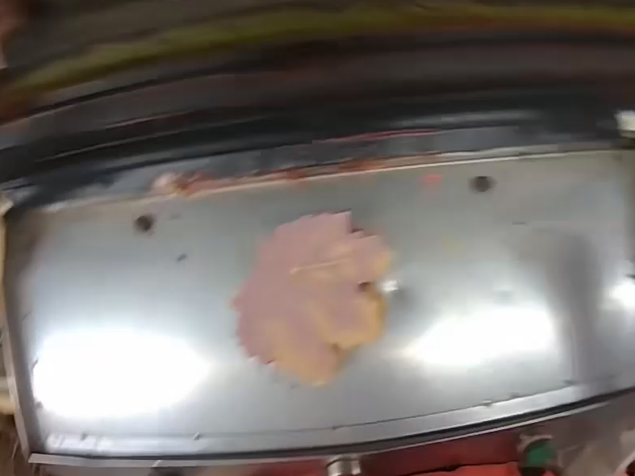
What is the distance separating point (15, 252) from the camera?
364 millimetres

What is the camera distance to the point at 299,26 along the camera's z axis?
0.214 meters

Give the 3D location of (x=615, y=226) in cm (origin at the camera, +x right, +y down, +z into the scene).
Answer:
(23.9, -1.0, 35.0)

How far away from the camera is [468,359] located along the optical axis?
0.341 metres

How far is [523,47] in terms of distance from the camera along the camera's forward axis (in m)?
0.238

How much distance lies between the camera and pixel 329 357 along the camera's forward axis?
31.2 centimetres

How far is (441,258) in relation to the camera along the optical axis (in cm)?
34.7

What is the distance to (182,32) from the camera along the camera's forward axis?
209 mm

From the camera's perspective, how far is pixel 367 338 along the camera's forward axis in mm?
310

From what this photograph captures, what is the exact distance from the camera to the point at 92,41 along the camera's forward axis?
204 millimetres
